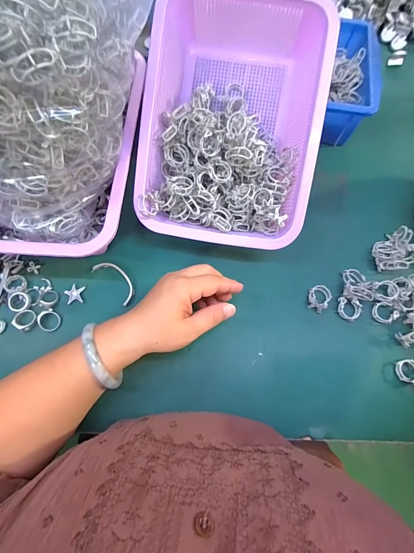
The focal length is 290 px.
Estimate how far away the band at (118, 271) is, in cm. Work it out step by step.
Opposite edges: (94, 265), (129, 303)
Physical span ≈ 6.4 cm
Span in pixels = √((129 - 94)² + (303 - 265)²) = 52 px
Distance from the camera = focal length × physical span / span in pixels = 290 × 6.4 / 52 = 35.7 cm
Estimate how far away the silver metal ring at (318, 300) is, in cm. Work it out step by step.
Opposite edges: (319, 284), (319, 313)
Physical span ≈ 3.5 cm
Span in pixels = 313 - 284 = 29 px
Distance from the camera = focal length × physical span / span in pixels = 290 × 3.5 / 29 = 35.0 cm
